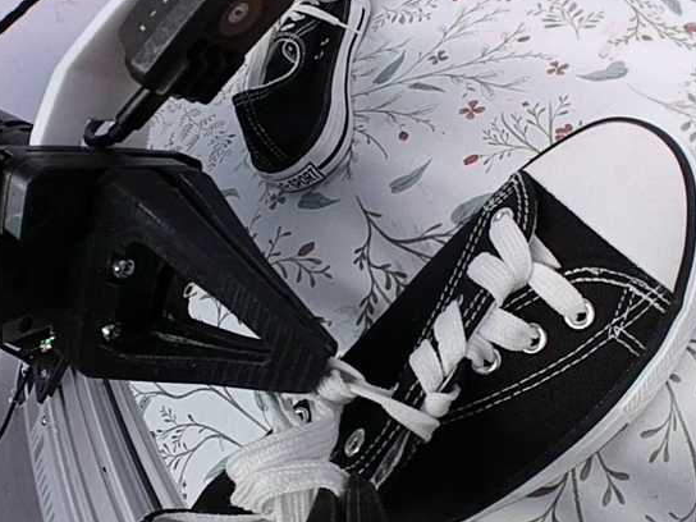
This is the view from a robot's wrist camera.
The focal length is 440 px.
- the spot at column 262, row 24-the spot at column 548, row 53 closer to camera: the spot at column 262, row 24
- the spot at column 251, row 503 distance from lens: 109 millimetres
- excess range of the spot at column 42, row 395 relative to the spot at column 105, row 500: 108 millimetres
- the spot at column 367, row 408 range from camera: 123 millimetres
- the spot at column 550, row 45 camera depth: 213 millimetres
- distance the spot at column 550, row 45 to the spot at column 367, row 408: 221 millimetres
